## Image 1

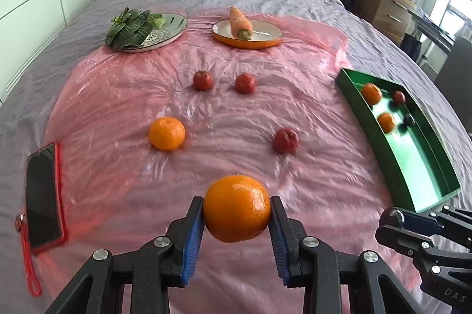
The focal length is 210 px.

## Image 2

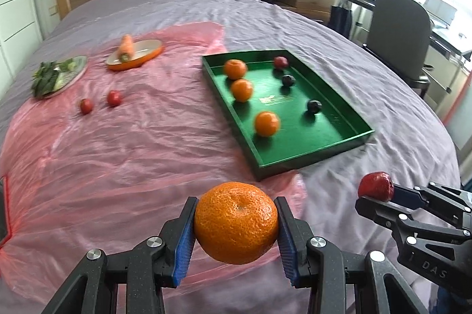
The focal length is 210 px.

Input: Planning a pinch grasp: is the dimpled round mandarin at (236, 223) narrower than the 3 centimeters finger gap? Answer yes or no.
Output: no
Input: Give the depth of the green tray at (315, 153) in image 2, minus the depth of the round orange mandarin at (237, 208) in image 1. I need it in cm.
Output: 16.7
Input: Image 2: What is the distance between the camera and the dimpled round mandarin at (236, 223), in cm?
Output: 9.0
